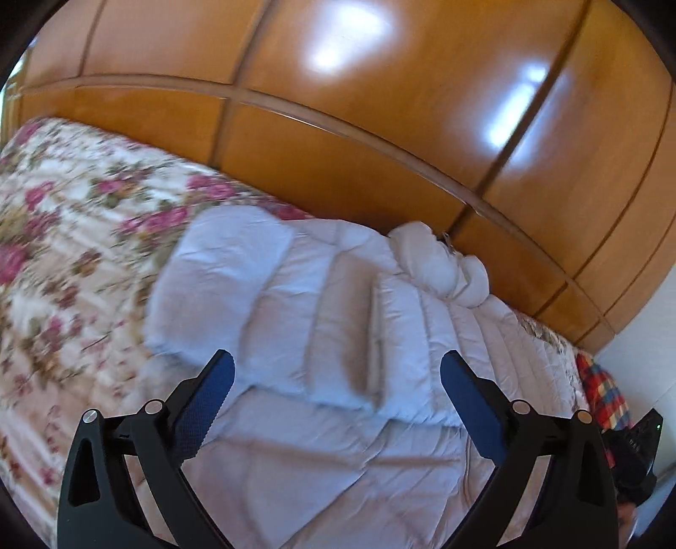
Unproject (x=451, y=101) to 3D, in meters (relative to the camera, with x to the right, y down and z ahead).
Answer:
(0.152, -0.240, 0.261)

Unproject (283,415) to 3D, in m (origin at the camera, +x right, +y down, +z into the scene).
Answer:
(-0.034, 0.083, 0.145)

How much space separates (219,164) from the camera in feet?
1.098

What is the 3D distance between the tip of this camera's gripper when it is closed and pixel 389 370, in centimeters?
6.2

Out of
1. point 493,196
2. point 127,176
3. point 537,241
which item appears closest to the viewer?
point 127,176

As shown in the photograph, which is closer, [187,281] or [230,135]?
[187,281]

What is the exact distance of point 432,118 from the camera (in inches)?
11.13

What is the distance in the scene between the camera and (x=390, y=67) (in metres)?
0.241

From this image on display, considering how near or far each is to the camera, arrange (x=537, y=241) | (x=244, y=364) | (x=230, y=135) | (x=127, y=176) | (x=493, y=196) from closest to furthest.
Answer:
(x=244, y=364), (x=127, y=176), (x=230, y=135), (x=493, y=196), (x=537, y=241)

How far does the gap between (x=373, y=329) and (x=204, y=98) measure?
370 mm

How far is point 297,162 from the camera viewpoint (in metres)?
0.336

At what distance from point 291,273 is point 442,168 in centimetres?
27.1

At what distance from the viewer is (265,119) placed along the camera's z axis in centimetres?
29.4

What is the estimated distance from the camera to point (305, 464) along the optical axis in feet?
0.415

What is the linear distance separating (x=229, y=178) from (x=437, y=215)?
314 millimetres

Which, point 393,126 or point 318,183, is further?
point 318,183

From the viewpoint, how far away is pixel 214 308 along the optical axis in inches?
6.16

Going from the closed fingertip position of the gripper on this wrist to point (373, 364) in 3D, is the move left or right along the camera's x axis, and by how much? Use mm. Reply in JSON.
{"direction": "right", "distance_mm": 26}

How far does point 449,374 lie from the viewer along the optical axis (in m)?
0.095

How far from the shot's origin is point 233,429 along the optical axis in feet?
0.410

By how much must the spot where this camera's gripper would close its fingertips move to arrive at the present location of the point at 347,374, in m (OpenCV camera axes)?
(0.007, 0.030, 0.044)

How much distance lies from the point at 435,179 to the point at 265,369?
0.335 metres

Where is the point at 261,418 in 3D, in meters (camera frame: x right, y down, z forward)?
(-0.046, 0.082, 0.138)

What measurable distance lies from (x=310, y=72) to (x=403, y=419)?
383mm

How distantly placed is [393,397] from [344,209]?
288mm

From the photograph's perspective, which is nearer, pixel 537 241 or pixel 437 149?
pixel 437 149

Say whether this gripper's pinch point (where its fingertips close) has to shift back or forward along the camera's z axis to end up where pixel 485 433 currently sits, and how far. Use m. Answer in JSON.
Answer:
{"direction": "back", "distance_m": 0.067}
